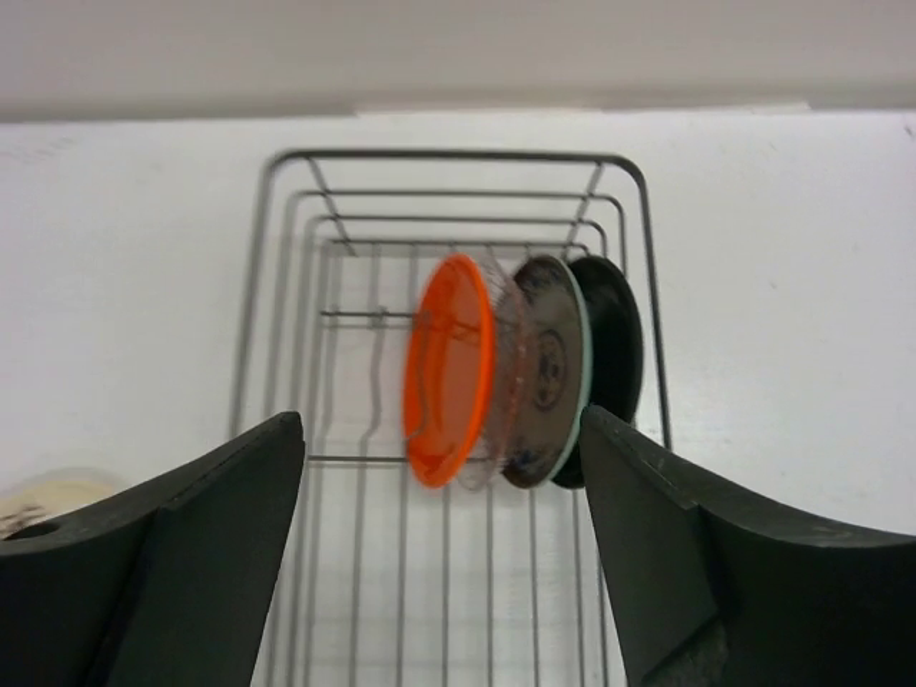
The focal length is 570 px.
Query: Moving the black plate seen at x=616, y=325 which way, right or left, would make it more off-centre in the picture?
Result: Right.
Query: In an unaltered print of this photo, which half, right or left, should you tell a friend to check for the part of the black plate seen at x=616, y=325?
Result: Right.
